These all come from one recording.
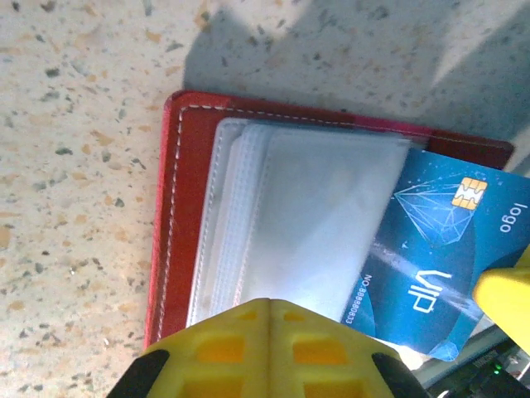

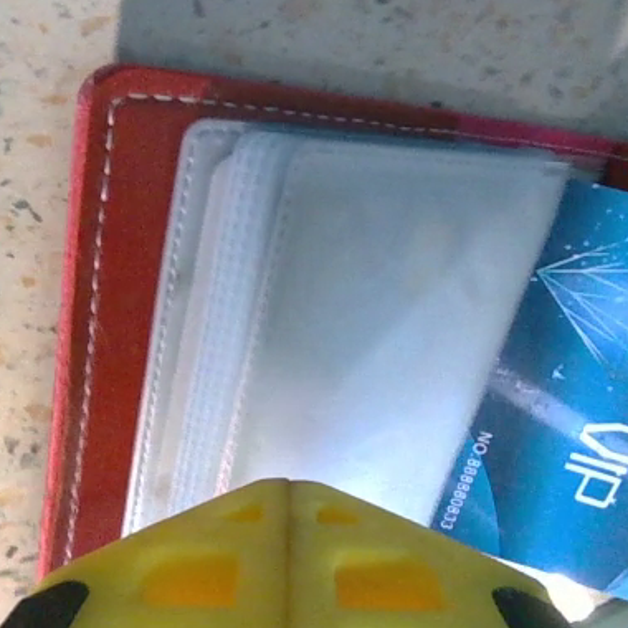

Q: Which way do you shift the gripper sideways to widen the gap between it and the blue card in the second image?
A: left
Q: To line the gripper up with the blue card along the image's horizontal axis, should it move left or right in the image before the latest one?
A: right
